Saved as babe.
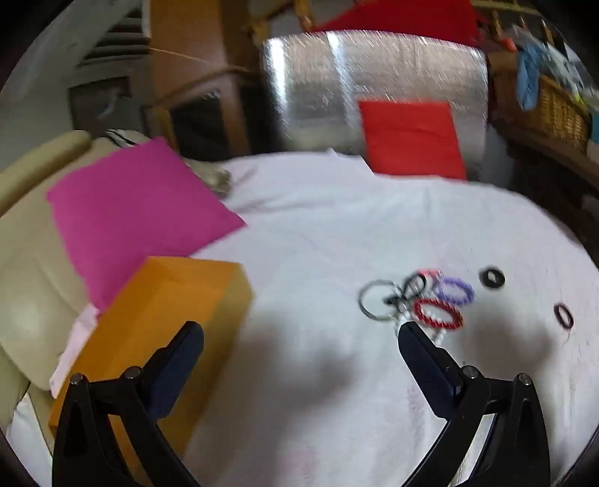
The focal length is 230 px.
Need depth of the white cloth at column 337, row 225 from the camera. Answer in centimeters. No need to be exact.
around 46 centimeters

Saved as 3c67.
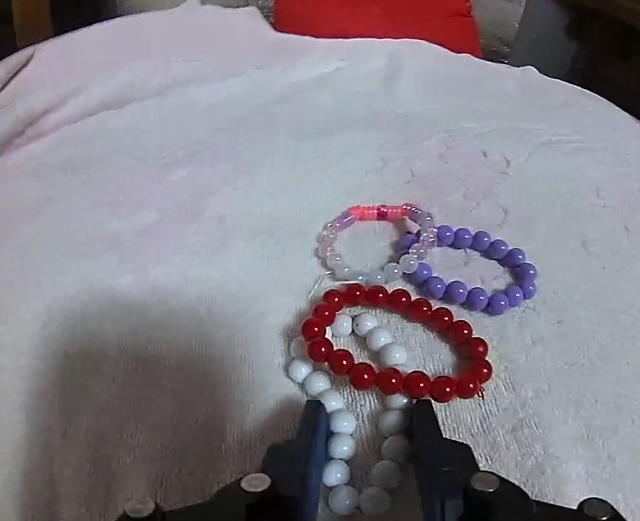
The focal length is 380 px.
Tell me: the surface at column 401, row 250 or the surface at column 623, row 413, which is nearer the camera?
the surface at column 623, row 413

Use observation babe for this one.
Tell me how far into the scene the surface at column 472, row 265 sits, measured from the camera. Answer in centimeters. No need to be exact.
around 31 centimeters

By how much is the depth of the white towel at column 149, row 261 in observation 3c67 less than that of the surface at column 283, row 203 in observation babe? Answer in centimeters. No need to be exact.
41 centimeters

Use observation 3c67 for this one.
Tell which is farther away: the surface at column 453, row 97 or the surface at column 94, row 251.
the surface at column 453, row 97

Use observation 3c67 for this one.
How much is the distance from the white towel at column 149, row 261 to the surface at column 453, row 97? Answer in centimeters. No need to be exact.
around 31 centimeters

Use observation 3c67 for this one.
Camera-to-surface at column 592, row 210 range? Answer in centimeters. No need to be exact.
around 21 centimeters

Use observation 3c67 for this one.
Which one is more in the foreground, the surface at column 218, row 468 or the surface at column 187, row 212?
the surface at column 218, row 468

